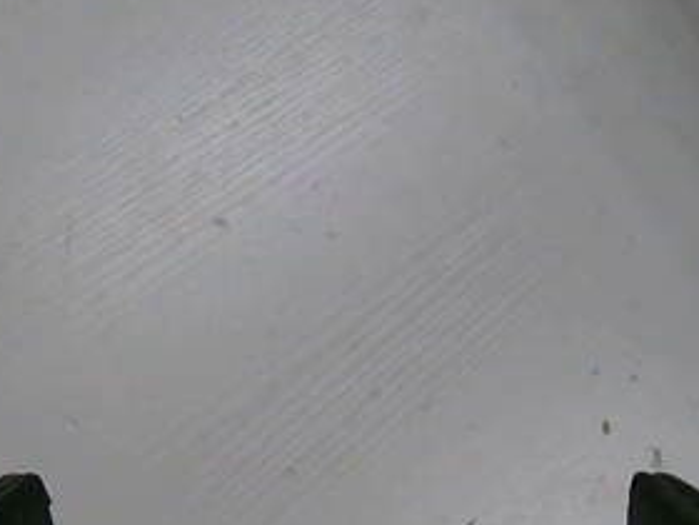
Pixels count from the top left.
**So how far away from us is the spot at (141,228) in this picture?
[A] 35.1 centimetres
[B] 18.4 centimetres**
A

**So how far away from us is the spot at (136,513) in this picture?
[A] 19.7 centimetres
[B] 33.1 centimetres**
B

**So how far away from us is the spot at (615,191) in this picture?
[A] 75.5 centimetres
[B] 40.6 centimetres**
B

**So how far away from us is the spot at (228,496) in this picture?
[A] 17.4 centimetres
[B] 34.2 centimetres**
B

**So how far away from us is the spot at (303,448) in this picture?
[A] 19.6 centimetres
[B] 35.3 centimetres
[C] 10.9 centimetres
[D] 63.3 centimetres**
B

